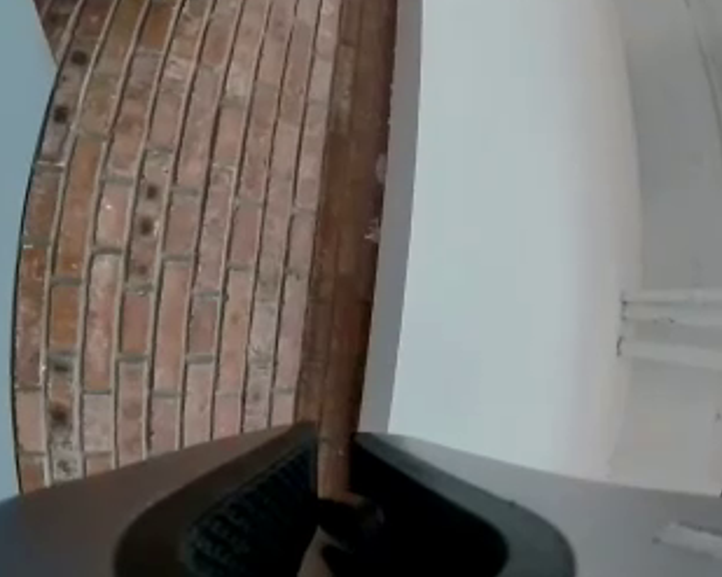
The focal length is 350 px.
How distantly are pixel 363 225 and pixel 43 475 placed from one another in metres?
0.805

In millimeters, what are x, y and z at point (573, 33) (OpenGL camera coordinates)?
(890, 1014, -1125)

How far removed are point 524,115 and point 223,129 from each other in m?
0.810

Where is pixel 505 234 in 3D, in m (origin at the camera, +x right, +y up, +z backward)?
(0.363, 0.130, -0.849)

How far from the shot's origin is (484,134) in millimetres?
791

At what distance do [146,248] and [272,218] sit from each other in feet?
0.787

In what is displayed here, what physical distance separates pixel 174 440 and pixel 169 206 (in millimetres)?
430

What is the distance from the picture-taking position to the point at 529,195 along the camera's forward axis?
908 mm

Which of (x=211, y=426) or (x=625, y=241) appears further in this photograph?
(x=625, y=241)

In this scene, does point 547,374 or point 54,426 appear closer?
point 54,426

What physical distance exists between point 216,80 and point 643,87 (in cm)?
212.5

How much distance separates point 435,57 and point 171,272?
0.715m

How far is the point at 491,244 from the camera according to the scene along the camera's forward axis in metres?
0.817

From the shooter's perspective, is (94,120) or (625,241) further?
(625,241)

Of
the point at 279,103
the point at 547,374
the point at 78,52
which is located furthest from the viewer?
the point at 547,374

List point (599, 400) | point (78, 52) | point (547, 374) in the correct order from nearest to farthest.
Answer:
point (78, 52) → point (547, 374) → point (599, 400)

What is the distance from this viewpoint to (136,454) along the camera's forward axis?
1.787ft

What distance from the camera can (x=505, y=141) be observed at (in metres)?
0.840

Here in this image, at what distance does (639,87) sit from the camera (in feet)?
4.859

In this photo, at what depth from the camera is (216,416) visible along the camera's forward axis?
0.627m

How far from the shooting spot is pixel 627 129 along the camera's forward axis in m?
1.441

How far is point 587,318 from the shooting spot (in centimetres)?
118.2

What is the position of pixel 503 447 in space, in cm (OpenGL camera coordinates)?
(39.4, -44.0, -91.4)
